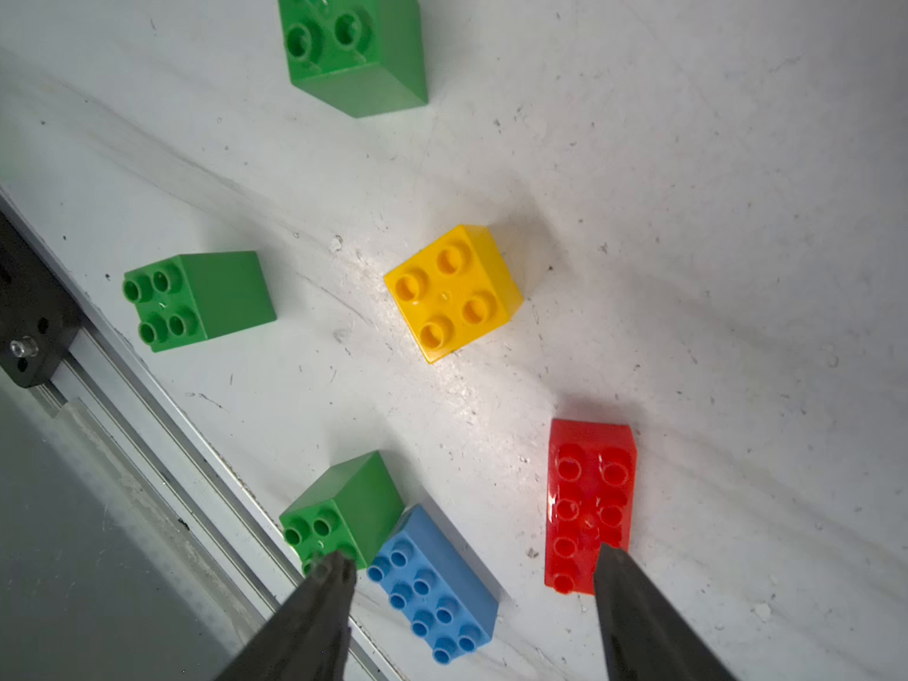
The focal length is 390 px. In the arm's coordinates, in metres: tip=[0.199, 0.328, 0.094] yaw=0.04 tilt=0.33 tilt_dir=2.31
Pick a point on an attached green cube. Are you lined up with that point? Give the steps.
Attached green cube: pixel (345, 514)
Spot straight below the gripper: (516, 436)
Gap right in the picture ~ -0.064 m
Gap up in the picture ~ -0.024 m
Picture right, in the arm's axes = (cos(yaw), sin(yaw)) = (cos(0.04), sin(0.04)) = (0.999, 0.040)
Picture up, in the arm's axes = (-sin(yaw), cos(yaw)) = (-0.040, 0.999)
Move = gap right * picture right + gap up * picture up = -0.064 * (0.999, 0.040) + (-0.024) * (-0.040, 0.999) = (-0.063, -0.027) m
New position = tip + move = (0.199, 0.328) + (-0.063, -0.027) = (0.136, 0.301) m
Length of the move = sqrt((-0.063)**2 + (-0.027)**2) = 0.069 m
Lined up (within 0.02 m)? 0.069 >= 0.02, so no
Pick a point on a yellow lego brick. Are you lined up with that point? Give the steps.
Yellow lego brick: pixel (454, 290)
Spot straight below the gripper: (516, 436)
Gap right in the picture ~ -0.016 m
Gap up in the picture ~ 0.061 m
Picture right, in the arm's axes = (cos(yaw), sin(yaw)) = (cos(0.04), sin(0.04)) = (0.999, 0.040)
Picture up, in the arm's axes = (-sin(yaw), cos(yaw)) = (-0.040, 0.999)
Move = gap right * picture right + gap up * picture up = -0.016 * (0.999, 0.040) + 0.061 * (-0.040, 0.999) = (-0.018, 0.060) m
New position = tip + move = (0.199, 0.328) + (-0.018, 0.060) = (0.181, 0.388) m
Length of the move = sqrt((-0.018)**2 + 0.060**2) = 0.063 m
Lined up (within 0.02 m)? 0.063 >= 0.02, so no
